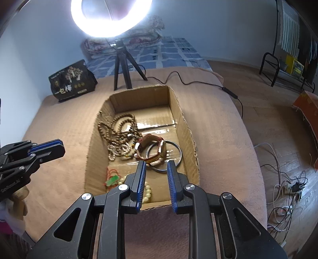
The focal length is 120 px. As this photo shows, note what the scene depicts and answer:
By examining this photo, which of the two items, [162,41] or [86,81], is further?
[162,41]

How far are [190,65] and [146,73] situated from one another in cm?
22.7

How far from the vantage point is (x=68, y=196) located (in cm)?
20.0

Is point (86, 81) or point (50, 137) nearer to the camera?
point (50, 137)

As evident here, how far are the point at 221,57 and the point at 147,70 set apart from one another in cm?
144.1

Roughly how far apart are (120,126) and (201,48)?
158.9 cm

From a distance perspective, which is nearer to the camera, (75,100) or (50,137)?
(50,137)

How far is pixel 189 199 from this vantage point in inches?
2.78

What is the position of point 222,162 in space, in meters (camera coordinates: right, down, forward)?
(0.136, 0.061, 0.219)

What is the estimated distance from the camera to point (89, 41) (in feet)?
2.52

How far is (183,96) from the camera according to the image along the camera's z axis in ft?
1.17

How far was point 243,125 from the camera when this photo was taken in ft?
0.89

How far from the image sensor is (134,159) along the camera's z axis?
241mm

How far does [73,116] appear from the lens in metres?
0.38

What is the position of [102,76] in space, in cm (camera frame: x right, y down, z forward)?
(-29.4, -30.9, 57.6)

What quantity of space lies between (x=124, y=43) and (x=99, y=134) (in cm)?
101.6

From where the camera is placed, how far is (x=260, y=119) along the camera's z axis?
655 millimetres

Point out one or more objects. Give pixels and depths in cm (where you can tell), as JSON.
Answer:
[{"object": "pale bead bracelet", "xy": [147, 189]}, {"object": "metal bangle", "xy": [176, 157]}, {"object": "tan blanket", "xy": [60, 119], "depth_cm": 38.2}, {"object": "wooden bead strands", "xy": [119, 133]}, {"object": "cardboard box", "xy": [185, 127], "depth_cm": 21.5}, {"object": "reddish strap", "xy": [151, 149], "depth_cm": 25.1}]
